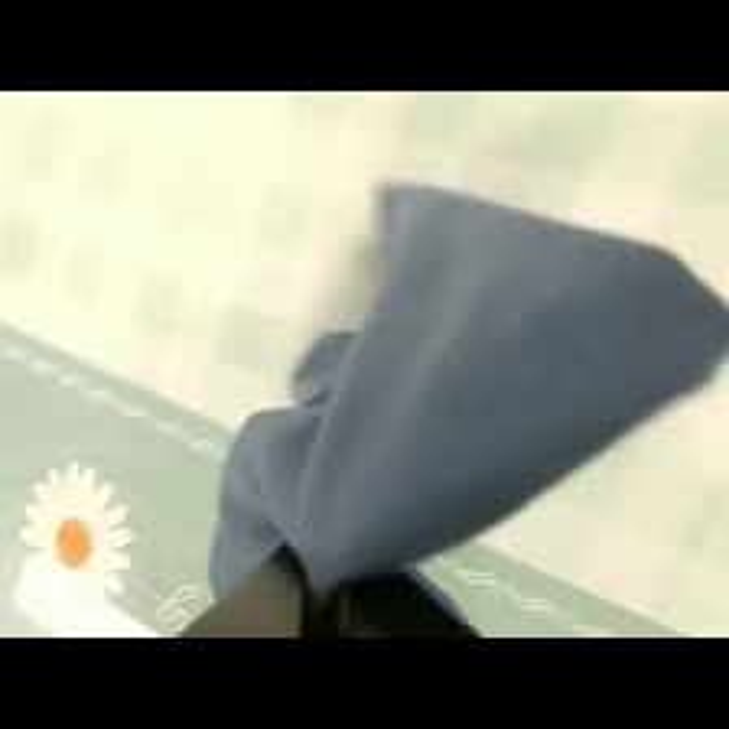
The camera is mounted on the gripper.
The surface at (x=558, y=548): more than 30 cm from the lens or not? (yes/no) yes
the surface at (x=144, y=314) or the surface at (x=473, y=157) nearer to camera the surface at (x=473, y=157)
Camera distance of the surface at (x=304, y=343)? Measure in cm. 48.1 cm
Seen from the camera, which is farther off, the surface at (x=109, y=323) or the surface at (x=668, y=444)? the surface at (x=109, y=323)
how far away is the surface at (x=727, y=509) from the camera in this shot
Measure in cm. 36.5 cm
Estimate the true distance between the surface at (x=473, y=157) and the surface at (x=144, y=314). Measure in cm. 25.9 cm
I want to know how far the surface at (x=109, y=323) is from the surface at (x=558, y=548). Measure in cm. 36.0 cm
Please compute the straight-line distance between the surface at (x=668, y=444) and the surface at (x=727, y=509). Measure in cm. 4.0 cm
